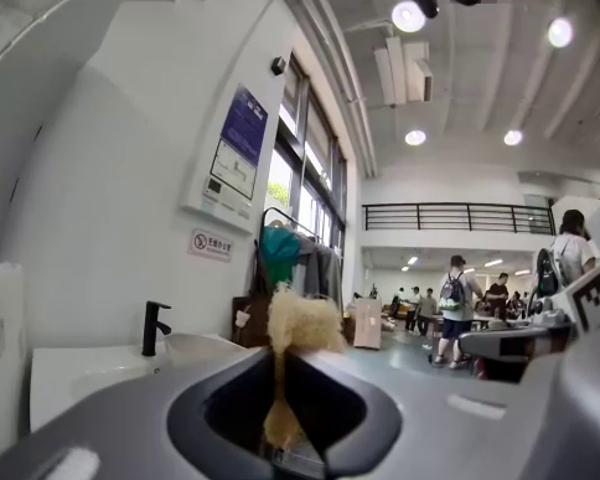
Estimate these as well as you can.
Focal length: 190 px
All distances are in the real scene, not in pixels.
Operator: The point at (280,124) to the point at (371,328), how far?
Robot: 3.51 m
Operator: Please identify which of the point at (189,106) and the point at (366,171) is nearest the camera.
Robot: the point at (189,106)
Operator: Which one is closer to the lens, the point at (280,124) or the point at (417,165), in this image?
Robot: the point at (280,124)
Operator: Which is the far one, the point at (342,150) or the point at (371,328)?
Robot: the point at (342,150)
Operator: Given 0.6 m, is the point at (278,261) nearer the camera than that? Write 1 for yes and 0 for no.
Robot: 0
